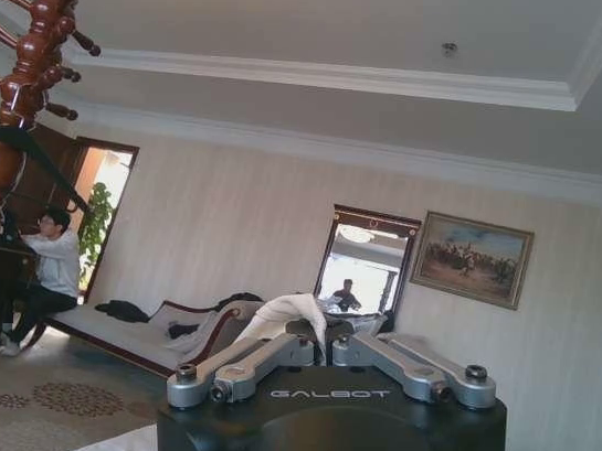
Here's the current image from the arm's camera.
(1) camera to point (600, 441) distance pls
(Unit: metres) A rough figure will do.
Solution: Depth: 2.9 meters.
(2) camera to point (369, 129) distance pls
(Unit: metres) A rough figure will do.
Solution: Depth: 3.6 meters.
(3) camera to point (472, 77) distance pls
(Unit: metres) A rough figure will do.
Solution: Depth: 2.7 meters.
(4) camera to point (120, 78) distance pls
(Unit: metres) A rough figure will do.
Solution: Depth: 4.0 meters.
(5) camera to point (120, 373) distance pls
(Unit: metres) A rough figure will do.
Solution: Depth: 3.6 meters.
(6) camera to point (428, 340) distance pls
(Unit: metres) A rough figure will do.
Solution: Depth: 3.4 meters.
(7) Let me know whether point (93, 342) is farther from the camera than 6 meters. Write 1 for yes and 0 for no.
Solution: 0
